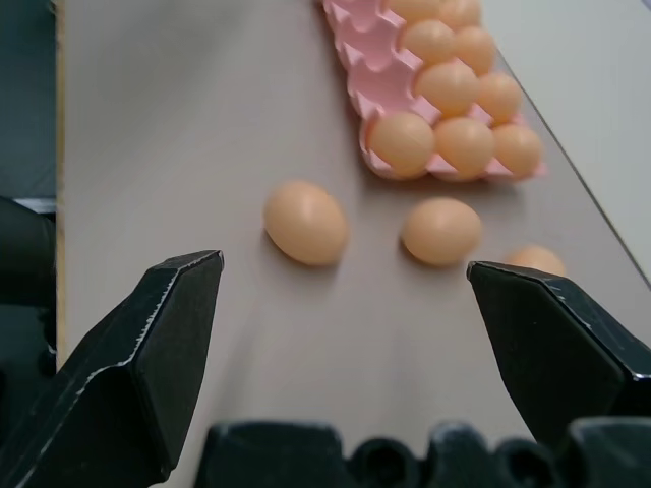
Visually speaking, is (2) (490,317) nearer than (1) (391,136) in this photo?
Yes

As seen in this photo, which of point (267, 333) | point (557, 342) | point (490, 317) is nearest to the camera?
point (557, 342)

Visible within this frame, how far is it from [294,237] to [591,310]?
0.150 metres

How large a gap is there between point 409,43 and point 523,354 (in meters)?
0.284

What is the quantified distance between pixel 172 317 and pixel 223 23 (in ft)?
0.997

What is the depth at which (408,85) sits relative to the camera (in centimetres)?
28.3

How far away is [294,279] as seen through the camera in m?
0.212

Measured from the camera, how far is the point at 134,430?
2.39 inches

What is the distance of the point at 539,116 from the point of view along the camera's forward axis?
0.372 meters

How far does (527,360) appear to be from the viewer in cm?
7.9

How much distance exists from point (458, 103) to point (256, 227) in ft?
0.553

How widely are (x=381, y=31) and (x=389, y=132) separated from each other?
0.394 ft

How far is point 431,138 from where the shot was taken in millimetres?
251

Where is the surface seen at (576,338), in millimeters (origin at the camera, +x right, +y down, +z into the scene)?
(42, 15, 65)

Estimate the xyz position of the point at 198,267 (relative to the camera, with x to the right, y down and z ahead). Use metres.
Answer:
(-0.026, 0.005, 0.084)

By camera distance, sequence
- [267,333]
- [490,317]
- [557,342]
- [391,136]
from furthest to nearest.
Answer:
[391,136]
[267,333]
[490,317]
[557,342]

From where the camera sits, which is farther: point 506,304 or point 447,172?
point 447,172

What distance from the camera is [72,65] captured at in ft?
0.803

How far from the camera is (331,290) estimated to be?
21.4 centimetres

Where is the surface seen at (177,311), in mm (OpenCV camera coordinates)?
(-25, 12, 70)

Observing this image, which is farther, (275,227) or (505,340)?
(275,227)

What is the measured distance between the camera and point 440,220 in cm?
22.9
